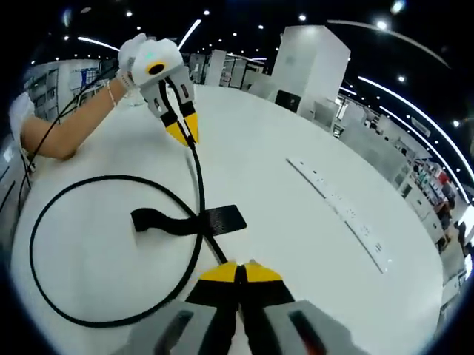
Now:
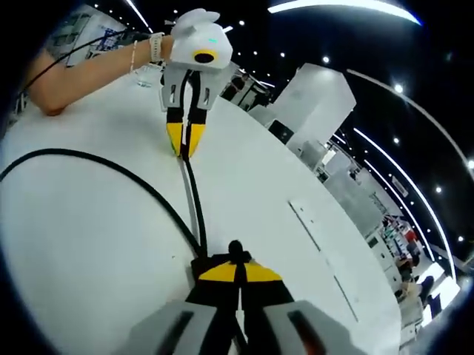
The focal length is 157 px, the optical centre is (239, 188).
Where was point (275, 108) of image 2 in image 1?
[274, 79]
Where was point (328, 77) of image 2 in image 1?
[312, 33]
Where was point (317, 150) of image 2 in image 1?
[328, 107]
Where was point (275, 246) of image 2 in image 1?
[269, 199]
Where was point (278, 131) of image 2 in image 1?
[285, 100]
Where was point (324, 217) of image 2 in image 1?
[334, 168]
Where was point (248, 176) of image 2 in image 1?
[244, 148]
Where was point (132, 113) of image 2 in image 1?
[134, 132]
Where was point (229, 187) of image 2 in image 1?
[224, 161]
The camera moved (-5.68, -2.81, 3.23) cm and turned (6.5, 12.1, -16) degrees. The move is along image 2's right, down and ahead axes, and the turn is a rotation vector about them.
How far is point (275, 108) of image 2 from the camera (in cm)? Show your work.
Match in image 1: (274, 79)
Lens distortion: too large to triangulate
Depth by eye ≈ 298.5 cm
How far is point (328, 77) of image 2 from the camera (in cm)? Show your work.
Match in image 1: (312, 33)
Lens distortion: too large to triangulate
Depth by eye ≈ 201.5 cm
